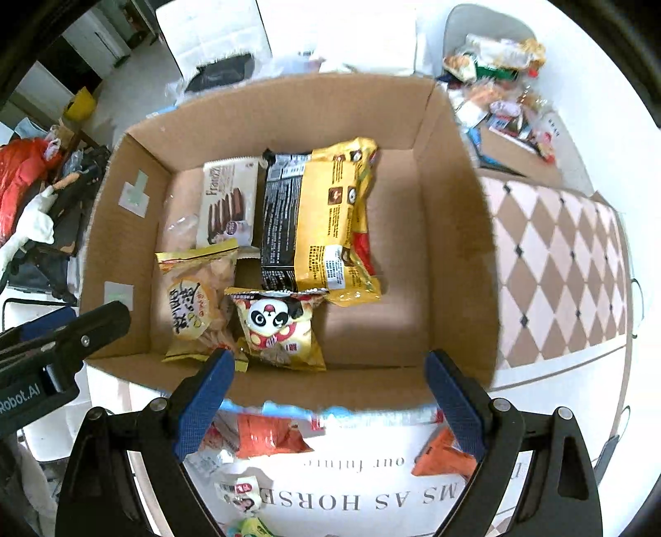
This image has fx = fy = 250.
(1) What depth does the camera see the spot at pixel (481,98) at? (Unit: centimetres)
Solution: 51.2 cm
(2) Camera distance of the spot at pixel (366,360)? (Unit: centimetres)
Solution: 23.5 cm
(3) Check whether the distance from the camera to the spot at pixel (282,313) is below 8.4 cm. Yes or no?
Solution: no
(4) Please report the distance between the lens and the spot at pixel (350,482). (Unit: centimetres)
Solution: 22.2 cm
